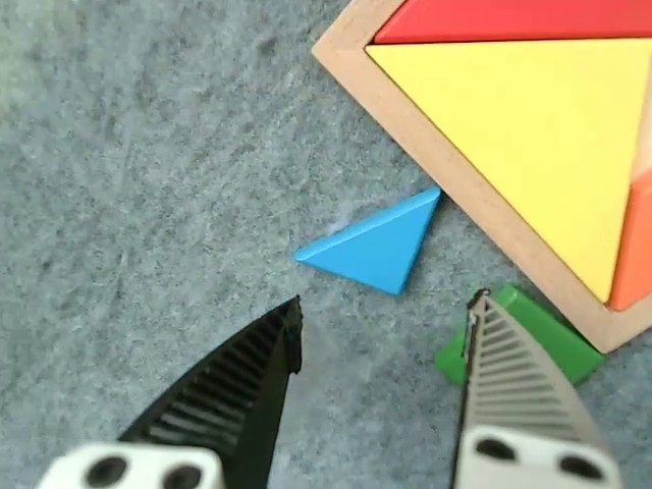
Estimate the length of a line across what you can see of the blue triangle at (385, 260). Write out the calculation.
Real span ≈ 2.4 cm
Edge pixels: (365, 219), (400, 291)
Span in the image = sqrt((400 - 365)^2 + (291 - 219)^2) = 80 px
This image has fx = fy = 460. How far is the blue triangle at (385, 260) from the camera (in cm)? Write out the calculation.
Distance = focal length * real span / span in the image = 460 * 2.4 / 80 = 13.8 cm
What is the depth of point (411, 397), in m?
0.158
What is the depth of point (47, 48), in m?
0.136
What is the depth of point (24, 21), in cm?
13.4
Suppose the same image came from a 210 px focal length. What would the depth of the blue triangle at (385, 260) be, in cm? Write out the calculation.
Distance = focal length * real span / span in the image = 210 * 2.4 / 80 = 6.3 cm
